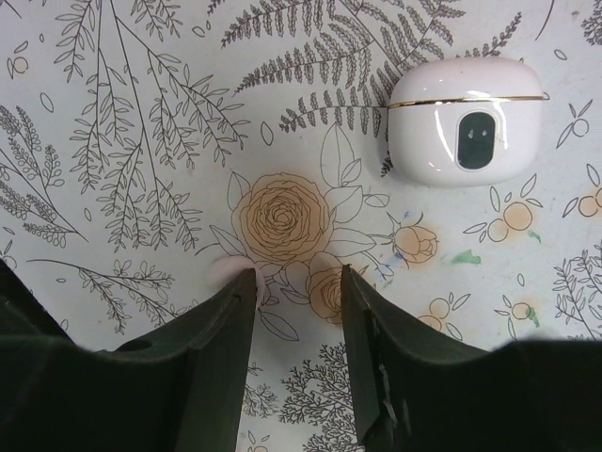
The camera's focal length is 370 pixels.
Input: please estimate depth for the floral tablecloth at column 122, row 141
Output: 15.1 centimeters
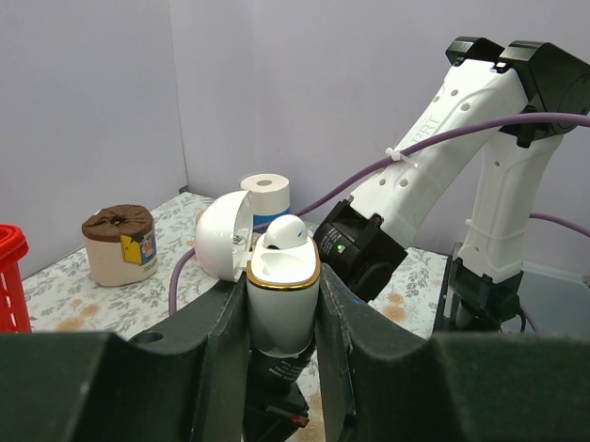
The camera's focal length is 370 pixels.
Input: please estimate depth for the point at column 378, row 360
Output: 4.8 centimeters
